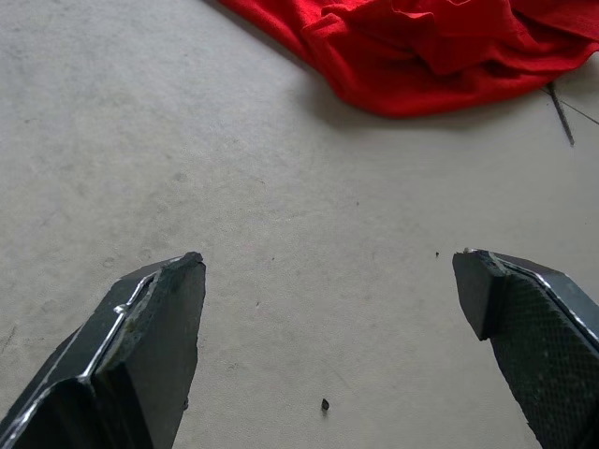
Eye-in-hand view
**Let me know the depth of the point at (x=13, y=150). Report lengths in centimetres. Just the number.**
16.9

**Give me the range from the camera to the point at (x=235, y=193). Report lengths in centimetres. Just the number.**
18.1

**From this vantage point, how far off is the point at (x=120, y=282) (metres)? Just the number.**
0.077

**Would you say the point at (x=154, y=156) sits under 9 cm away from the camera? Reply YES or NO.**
NO.

